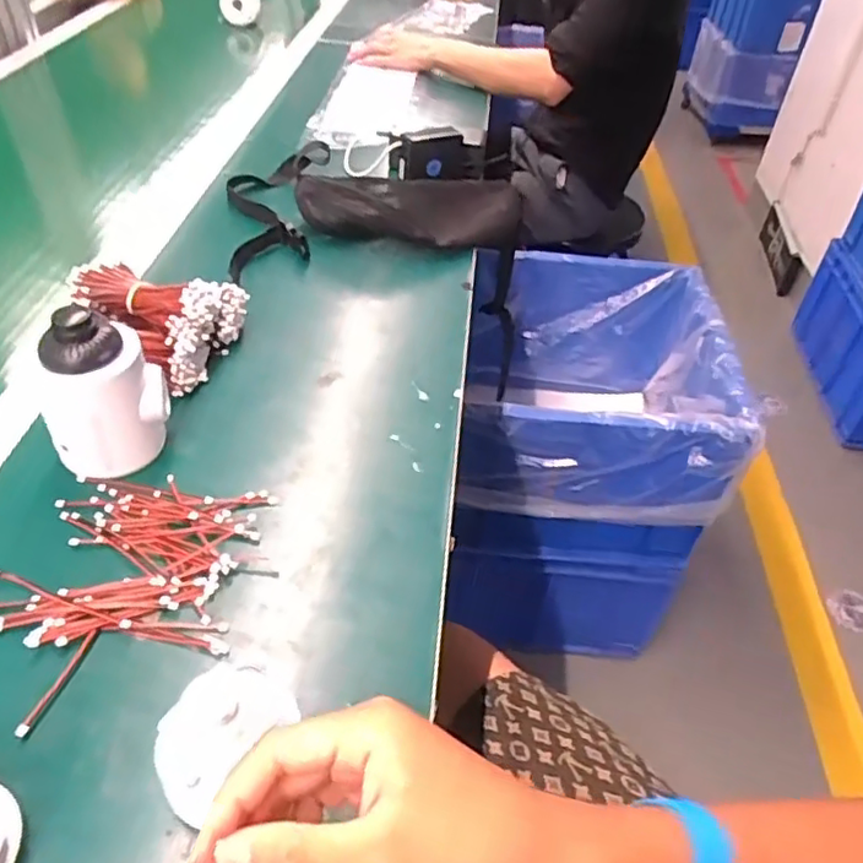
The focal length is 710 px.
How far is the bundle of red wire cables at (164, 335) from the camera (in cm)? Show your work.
Opposite edges: (71, 298), (249, 298)
Real size ≈ 16.0 cm
Size in pixels = 249 − 71 = 178 px
Distance from the camera = focal length × real size / size in pixels = 710 × 16.0 / 178 = 63.8 cm
